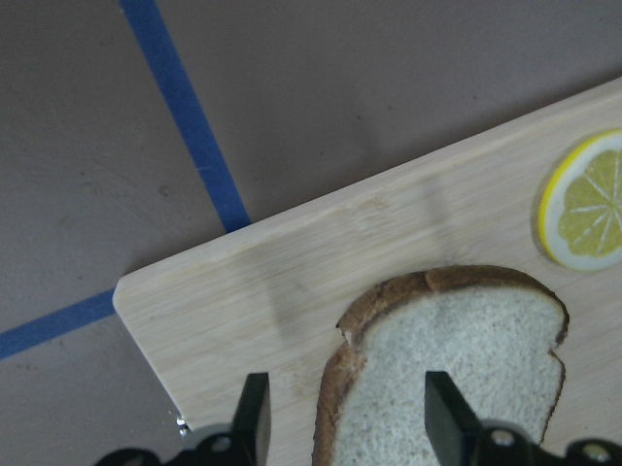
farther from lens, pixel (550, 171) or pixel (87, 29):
pixel (550, 171)
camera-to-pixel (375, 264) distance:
16.8 cm
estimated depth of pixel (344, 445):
18.3 cm
